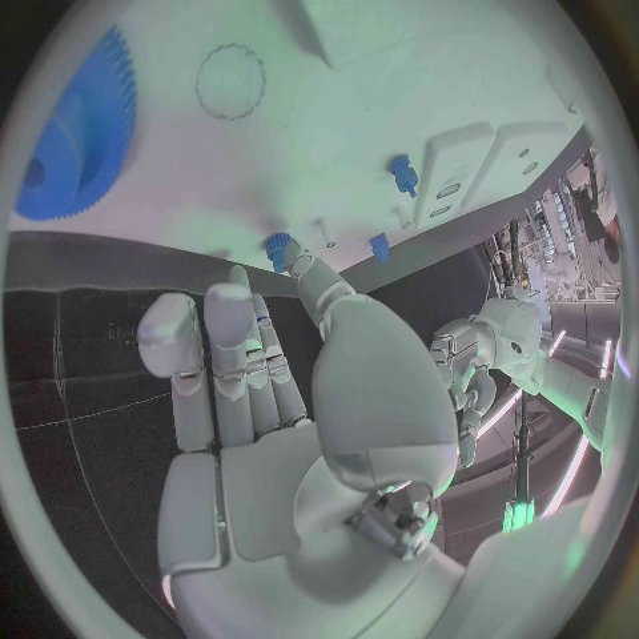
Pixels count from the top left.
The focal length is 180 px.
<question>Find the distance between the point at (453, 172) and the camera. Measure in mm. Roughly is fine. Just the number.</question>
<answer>97</answer>
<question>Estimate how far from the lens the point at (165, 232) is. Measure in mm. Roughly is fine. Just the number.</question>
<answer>82</answer>
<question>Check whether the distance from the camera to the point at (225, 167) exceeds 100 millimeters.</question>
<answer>no</answer>
